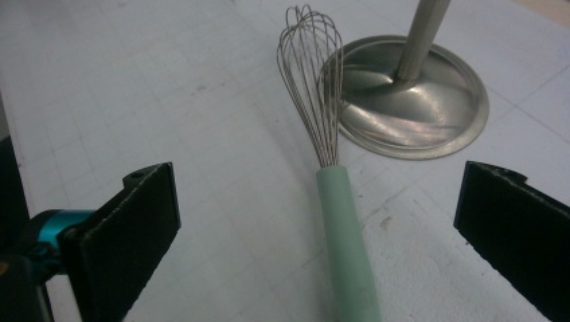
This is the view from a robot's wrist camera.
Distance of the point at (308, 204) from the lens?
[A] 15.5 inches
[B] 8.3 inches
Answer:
B
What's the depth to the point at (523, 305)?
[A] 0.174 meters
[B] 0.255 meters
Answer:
A
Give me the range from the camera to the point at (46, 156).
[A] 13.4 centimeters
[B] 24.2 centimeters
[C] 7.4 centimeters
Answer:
B
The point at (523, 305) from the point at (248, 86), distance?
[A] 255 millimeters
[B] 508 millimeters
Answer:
A
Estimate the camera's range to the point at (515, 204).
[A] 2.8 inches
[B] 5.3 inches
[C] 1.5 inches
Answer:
A
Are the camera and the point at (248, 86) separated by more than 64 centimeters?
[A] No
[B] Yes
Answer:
A
